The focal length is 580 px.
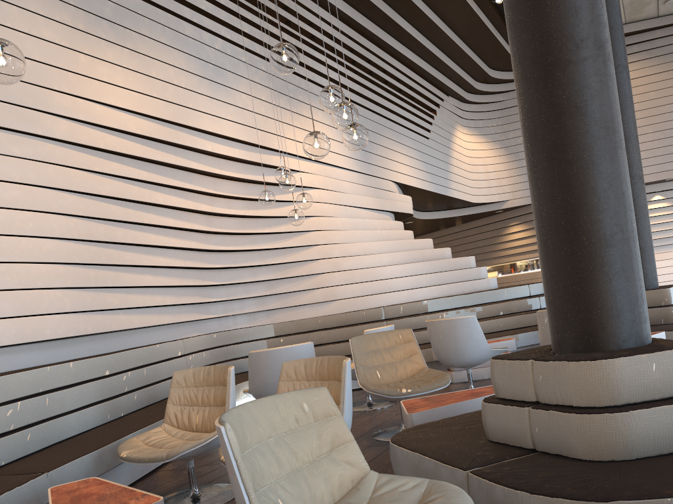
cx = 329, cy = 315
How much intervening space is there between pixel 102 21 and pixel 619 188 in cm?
427

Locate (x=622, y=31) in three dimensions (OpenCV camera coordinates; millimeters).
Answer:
(3030, -2943, 6008)

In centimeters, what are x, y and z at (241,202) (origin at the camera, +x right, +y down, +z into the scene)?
(-98, -125, 645)

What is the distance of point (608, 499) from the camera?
173 centimetres

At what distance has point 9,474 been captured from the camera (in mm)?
3214

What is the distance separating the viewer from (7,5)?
13.0ft

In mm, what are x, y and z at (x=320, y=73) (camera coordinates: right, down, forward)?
(-127, -3265, 7847)

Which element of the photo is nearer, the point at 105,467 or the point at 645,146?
the point at 105,467

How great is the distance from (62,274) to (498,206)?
38.4ft

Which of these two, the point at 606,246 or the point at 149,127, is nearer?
the point at 606,246

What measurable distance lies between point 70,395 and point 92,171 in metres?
1.76

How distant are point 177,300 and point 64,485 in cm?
316

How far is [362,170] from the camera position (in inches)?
335

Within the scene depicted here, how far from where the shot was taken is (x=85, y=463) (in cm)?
345

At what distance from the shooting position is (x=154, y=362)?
5.39m

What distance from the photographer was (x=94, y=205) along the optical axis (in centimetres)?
454

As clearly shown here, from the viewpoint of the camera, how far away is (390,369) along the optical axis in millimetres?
4591

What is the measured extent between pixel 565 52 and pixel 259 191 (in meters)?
4.74

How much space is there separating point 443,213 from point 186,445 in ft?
39.1

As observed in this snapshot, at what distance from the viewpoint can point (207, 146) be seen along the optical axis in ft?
18.6

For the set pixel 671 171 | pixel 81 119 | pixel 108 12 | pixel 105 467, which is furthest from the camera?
pixel 671 171

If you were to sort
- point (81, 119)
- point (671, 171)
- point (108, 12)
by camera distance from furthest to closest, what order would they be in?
point (671, 171) → point (108, 12) → point (81, 119)

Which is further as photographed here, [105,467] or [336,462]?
[105,467]
